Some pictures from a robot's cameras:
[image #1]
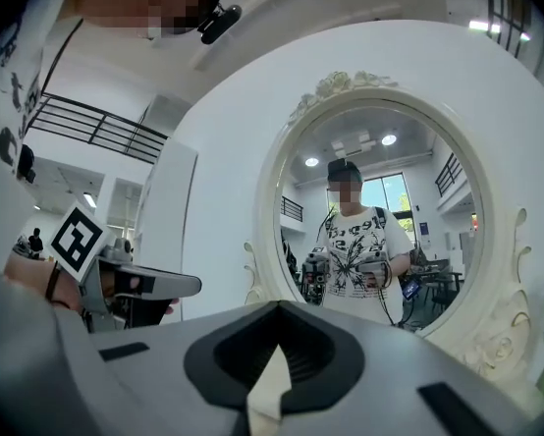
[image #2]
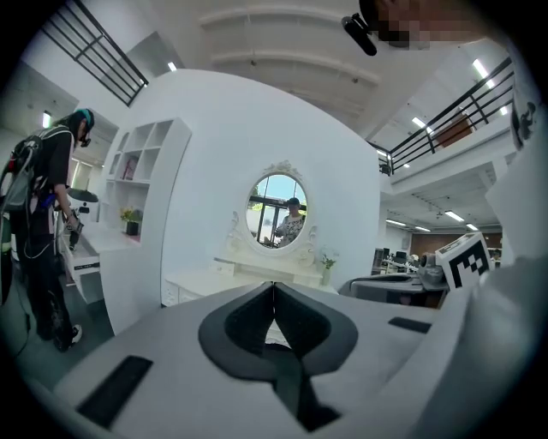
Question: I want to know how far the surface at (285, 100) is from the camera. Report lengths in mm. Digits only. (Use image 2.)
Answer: 1082

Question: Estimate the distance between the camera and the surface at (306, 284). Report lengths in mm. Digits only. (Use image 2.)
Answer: 804

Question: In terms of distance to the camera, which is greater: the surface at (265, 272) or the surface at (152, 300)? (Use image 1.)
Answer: surface at (265, 272)

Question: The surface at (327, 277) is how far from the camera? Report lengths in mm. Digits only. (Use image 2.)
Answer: 865

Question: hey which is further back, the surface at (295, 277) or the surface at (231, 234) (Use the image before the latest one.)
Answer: surface at (231, 234)

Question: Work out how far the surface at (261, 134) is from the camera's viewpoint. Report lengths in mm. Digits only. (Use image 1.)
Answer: 552

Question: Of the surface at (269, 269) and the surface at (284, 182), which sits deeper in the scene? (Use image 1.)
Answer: surface at (284, 182)

